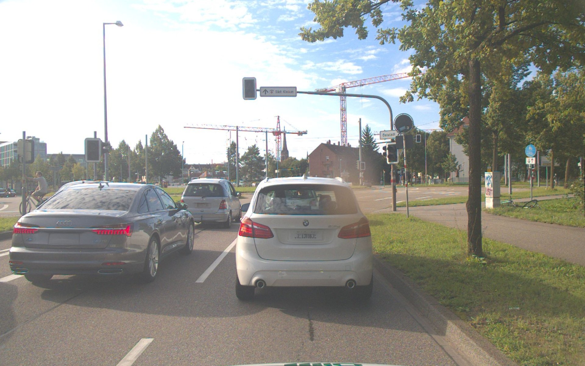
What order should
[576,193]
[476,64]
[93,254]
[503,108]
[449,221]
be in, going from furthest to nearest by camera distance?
1. [503,108]
2. [576,193]
3. [449,221]
4. [476,64]
5. [93,254]

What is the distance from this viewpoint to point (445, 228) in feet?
43.3

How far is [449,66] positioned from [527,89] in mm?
24477

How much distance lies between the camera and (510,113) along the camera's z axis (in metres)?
29.5

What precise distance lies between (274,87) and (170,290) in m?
17.7

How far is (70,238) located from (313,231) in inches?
130

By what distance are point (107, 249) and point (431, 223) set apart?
10.5 meters

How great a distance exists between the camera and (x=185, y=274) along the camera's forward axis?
8136mm

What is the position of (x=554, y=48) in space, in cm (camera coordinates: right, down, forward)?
(438, -214, 839)

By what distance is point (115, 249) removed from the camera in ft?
21.5

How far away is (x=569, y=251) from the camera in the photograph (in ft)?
29.4

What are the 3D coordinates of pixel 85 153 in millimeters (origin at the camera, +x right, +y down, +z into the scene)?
(-8886, -1075, 20660)

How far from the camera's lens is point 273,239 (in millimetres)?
5822

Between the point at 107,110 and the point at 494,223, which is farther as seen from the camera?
the point at 107,110

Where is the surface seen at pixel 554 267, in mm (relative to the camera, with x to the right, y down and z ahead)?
(3824, 1242, 7301)

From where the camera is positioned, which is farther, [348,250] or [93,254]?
[93,254]

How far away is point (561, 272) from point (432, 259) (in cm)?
196

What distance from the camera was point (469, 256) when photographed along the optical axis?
26.5ft

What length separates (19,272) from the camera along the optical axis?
21.6 ft

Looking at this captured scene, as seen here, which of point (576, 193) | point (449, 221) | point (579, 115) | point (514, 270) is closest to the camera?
point (514, 270)

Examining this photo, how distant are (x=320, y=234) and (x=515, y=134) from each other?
3086 cm

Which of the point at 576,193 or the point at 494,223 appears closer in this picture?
the point at 494,223

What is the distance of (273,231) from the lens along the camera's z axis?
5880mm
